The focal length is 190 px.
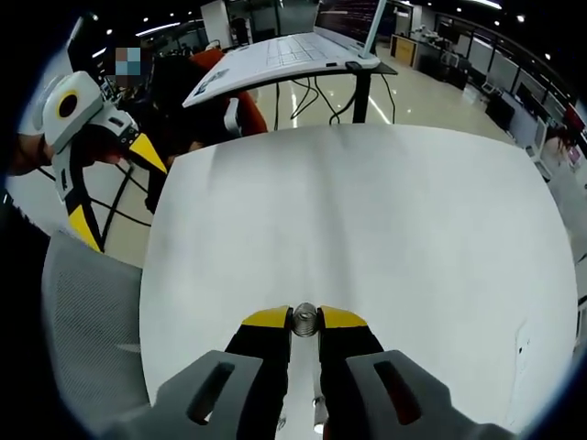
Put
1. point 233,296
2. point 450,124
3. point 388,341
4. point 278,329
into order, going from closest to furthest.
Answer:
point 278,329
point 388,341
point 233,296
point 450,124

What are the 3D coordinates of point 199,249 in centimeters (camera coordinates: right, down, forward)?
(-13.4, 3.3, 22.9)

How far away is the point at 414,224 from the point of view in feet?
0.733

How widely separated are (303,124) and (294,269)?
1.810 metres

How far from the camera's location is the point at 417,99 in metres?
1.950

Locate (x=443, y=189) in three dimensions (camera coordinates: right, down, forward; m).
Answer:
(0.228, -0.057, 0.247)

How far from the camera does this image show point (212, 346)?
6.73 inches

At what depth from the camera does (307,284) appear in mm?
201

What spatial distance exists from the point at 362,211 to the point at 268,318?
0.614 feet

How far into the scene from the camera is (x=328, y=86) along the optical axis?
2.141 meters

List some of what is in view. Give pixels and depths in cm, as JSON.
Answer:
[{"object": "small spring", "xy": [305, 319], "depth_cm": 10.3}]

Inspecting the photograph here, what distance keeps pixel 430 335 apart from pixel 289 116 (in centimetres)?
205.9

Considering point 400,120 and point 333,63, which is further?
point 400,120

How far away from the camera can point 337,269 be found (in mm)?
206

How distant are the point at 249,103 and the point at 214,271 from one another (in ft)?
3.250

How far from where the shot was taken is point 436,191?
24.6cm

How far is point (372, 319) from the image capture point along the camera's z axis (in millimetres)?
176

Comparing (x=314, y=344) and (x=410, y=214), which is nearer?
(x=314, y=344)
